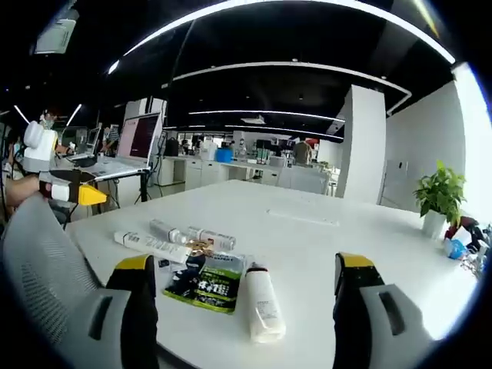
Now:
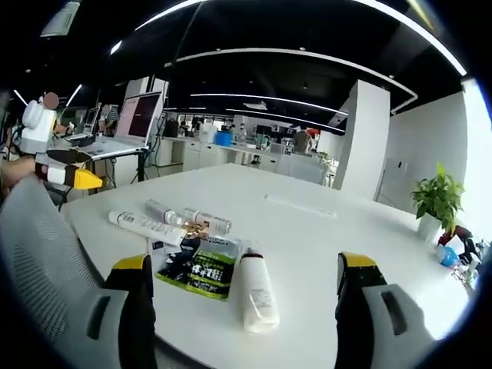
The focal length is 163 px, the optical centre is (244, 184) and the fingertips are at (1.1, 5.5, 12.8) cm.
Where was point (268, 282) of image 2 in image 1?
[273, 294]
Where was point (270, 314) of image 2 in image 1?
[275, 324]
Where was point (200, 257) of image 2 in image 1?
[206, 273]
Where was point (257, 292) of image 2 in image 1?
[262, 304]
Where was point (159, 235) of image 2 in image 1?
[165, 254]
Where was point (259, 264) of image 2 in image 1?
[264, 278]
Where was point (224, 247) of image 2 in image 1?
[229, 263]
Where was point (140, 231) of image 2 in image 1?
[145, 250]
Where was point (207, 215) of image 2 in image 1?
[211, 233]
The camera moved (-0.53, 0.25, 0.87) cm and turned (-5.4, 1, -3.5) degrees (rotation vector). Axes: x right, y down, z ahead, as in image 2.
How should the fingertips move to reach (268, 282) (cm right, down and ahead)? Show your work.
In image 1: (273, 294)
Lens distortion: too large to triangulate
Depth by eye ≈ 19.0 cm
Right of the camera ≈ 3.3 cm
Down from the camera ≈ 13.4 cm
Offset = (right, down, depth) - fingertips = (3.3, 13.4, 19.0) - (1.1, 5.5, 12.8) = (2.2, 7.9, 6.2) cm
Would the fingertips close on that exact spot? no
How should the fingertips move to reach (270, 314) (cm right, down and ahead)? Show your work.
In image 1: (275, 324)
Lens distortion: too large to triangulate
Depth by eye ≈ 13.9 cm
Right of the camera ≈ 2.9 cm
Down from the camera ≈ 14.8 cm
Offset = (right, down, depth) - fingertips = (2.9, 14.8, 13.9) - (1.1, 5.5, 12.8) = (1.8, 9.3, 1.1) cm
Would the fingertips close on that exact spot? no
